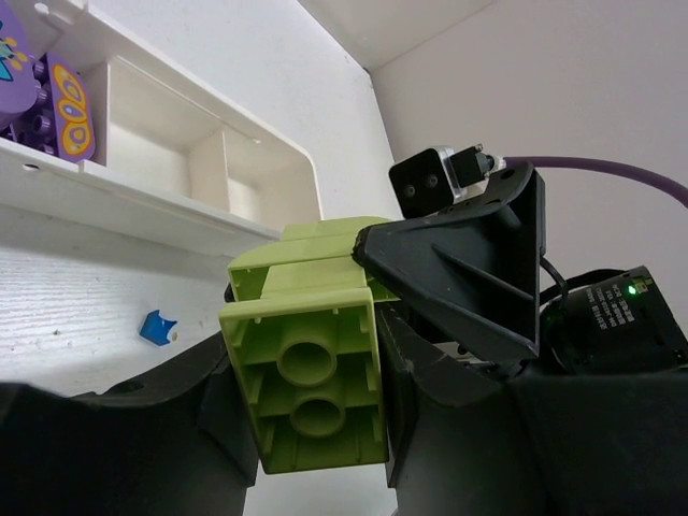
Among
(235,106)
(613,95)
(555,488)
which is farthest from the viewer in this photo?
(613,95)

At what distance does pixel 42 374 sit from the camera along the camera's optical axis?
7.84 inches

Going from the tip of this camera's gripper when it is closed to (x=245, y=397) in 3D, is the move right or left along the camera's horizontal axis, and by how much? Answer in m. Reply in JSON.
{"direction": "left", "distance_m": 0.019}

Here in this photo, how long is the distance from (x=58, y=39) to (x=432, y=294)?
233mm

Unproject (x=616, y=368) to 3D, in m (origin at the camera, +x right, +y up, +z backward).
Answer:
(0.143, -0.055, -0.220)

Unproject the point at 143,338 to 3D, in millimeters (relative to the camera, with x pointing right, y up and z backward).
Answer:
(-121, -44, -250)

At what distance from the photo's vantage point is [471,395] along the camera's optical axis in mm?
68

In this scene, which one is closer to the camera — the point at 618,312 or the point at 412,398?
the point at 412,398

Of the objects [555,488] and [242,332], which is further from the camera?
[242,332]

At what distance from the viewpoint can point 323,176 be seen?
20.64 inches

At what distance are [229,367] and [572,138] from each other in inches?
30.13

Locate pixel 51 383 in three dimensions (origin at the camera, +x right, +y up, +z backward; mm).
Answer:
(-143, -58, -201)

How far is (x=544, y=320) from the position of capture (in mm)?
238

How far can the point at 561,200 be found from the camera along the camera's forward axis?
0.70 m

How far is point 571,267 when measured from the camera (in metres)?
0.69

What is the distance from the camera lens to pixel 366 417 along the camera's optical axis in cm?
11.3

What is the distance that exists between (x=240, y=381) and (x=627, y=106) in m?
0.79

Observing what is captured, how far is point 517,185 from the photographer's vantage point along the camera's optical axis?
0.19 m

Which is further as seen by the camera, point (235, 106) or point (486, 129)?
point (486, 129)

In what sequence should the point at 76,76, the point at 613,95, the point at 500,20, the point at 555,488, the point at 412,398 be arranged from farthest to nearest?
the point at 500,20, the point at 613,95, the point at 76,76, the point at 412,398, the point at 555,488

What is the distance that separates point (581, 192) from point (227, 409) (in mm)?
741

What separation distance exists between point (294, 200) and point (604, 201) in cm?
55.7

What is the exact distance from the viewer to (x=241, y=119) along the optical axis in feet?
1.00

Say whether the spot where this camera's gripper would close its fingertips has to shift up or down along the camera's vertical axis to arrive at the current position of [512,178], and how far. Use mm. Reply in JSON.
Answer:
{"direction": "up", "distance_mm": 56}

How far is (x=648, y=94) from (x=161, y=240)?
2.452 feet

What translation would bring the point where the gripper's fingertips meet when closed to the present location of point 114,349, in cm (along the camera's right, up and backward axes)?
(-12.4, -3.2, -8.3)

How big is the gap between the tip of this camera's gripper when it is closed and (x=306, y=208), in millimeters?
224
